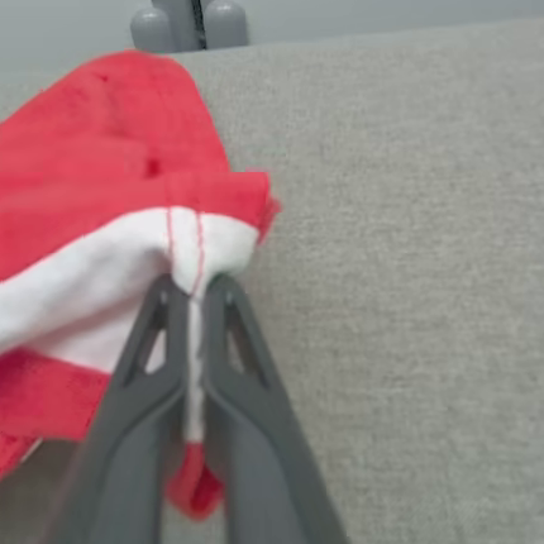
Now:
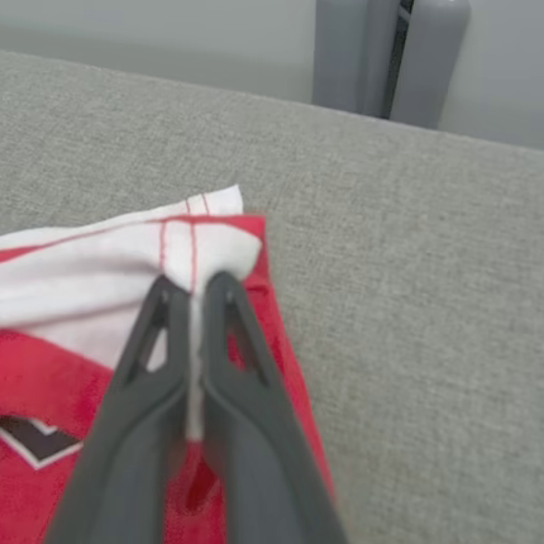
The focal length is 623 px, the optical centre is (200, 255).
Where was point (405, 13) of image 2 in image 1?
[201, 29]
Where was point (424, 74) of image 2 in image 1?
hidden
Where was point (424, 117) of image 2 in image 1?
hidden
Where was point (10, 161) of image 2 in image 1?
out of view
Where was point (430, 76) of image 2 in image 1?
hidden
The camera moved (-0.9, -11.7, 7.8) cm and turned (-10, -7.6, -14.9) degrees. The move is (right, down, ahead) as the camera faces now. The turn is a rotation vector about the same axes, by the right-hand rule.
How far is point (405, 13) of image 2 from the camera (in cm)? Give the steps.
Same point in image 1: (201, 29)
Lens distortion: small
Without the rotation = (201, 29) rotated by (10, 7.6, 14.9) degrees = (366, -87)
Disparity in y = -87 - 13 = -100 px
Pixels from centre = -87 - 255 = -342 px
Depth = (focal length * move down - pixels from centre * move ahead) / disparity = (623 * (-11.7) - (-342) * 7.8) / (-100) = (-7289.1 - (-2667.6)) / (-100) = -4621.5 / (-100) = 46.2 cm
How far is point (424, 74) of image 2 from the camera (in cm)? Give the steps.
Same point in image 1: hidden, so can't triangulate
Depth ~ 48.2 cm
